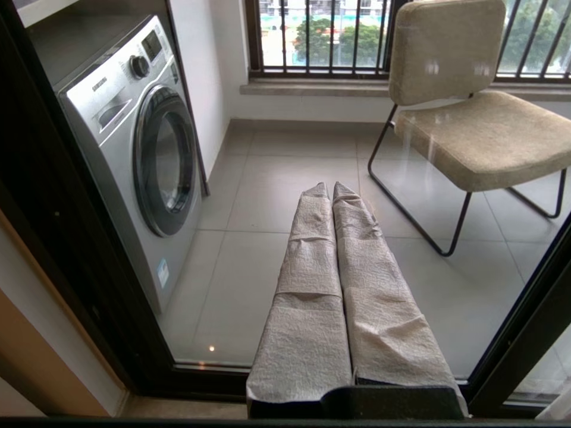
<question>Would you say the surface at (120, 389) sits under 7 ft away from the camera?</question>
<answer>Yes</answer>
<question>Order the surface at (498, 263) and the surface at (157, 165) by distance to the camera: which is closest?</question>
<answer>The surface at (157, 165)</answer>
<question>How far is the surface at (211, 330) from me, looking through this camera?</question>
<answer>Roughly 4.2 ft</answer>
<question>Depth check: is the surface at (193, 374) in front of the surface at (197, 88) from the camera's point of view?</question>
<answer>Yes</answer>
